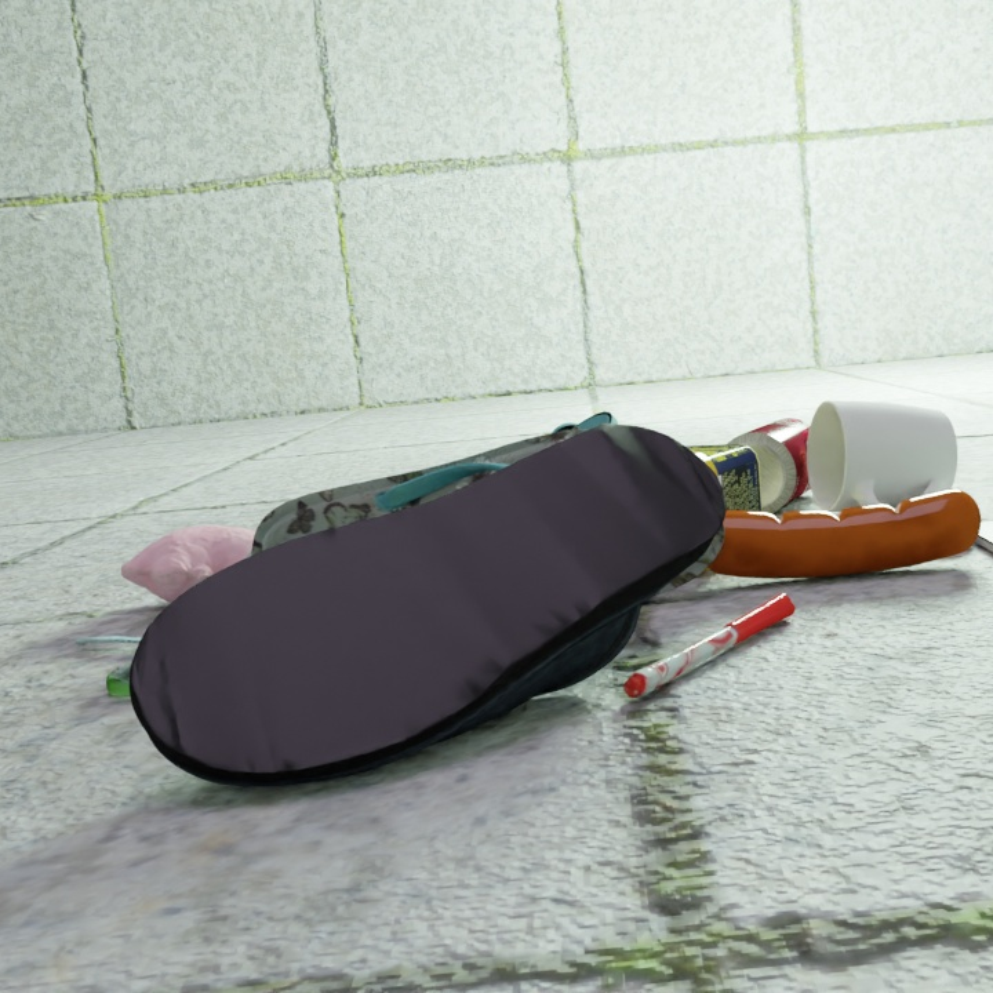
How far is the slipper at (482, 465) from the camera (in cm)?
69.6
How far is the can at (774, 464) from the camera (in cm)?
99.0
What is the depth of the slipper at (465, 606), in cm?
54.2
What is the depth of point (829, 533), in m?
0.706
